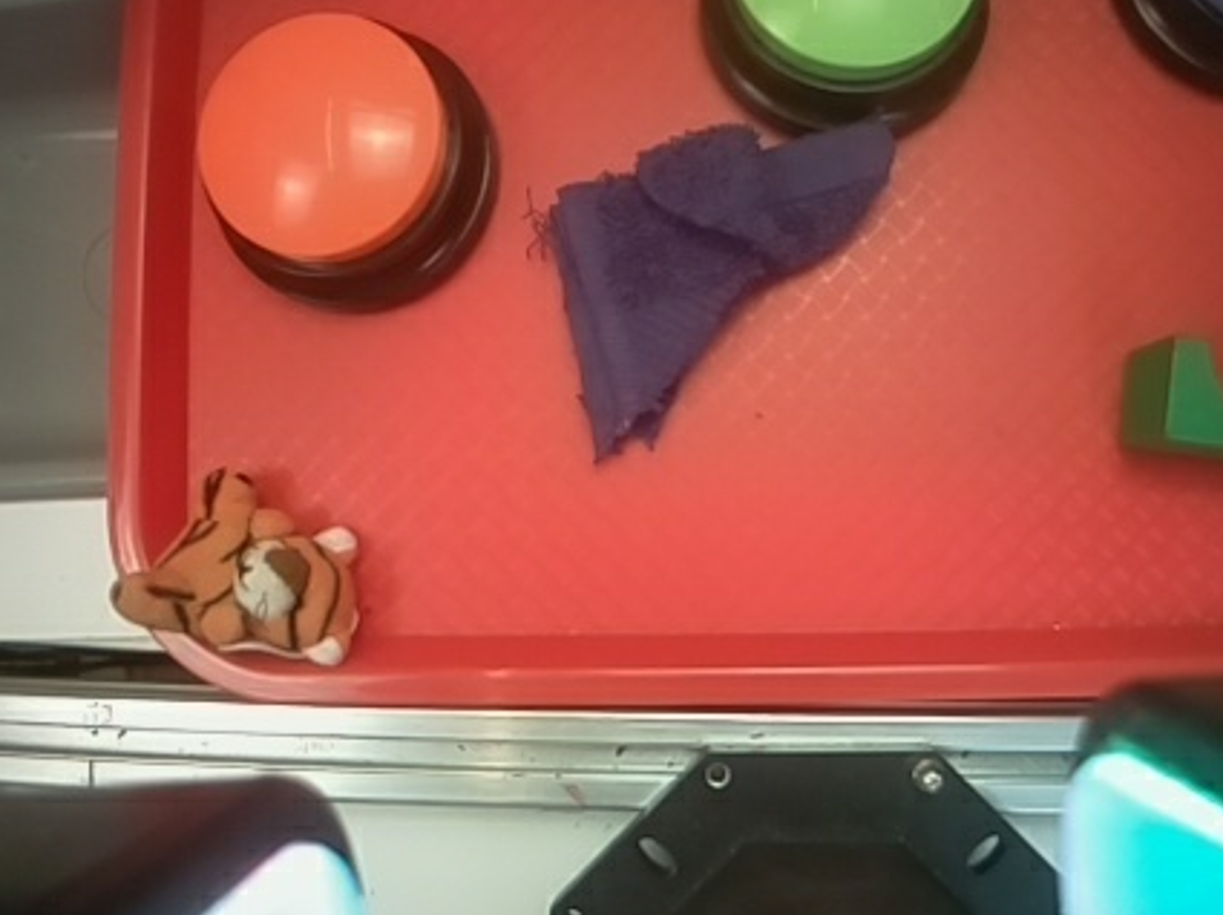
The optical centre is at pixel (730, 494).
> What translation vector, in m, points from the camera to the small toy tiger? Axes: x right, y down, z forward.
-0.137, 0.025, 0.262
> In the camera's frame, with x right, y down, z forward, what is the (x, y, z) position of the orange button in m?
-0.115, -0.096, 0.261
